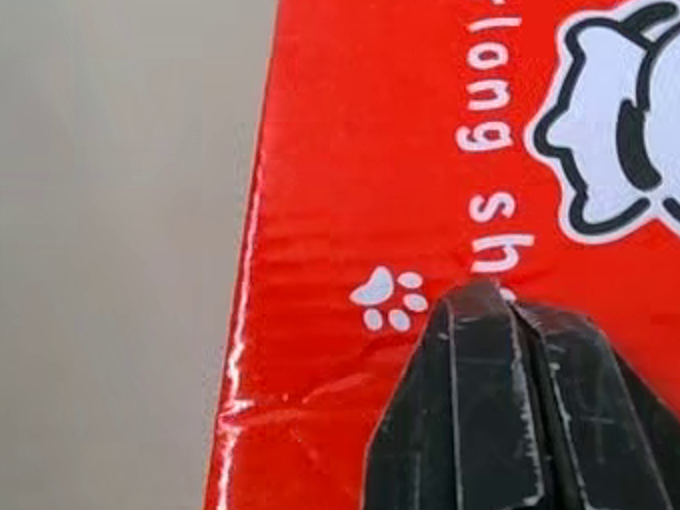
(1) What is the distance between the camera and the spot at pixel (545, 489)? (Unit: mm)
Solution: 61 millimeters
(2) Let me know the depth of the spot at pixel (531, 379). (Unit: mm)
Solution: 75 millimeters
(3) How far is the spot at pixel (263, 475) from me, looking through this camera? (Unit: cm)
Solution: 10.6 centimeters
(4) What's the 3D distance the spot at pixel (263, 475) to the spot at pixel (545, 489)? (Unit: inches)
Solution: 2.1 inches
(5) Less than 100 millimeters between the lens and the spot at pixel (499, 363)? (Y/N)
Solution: Y
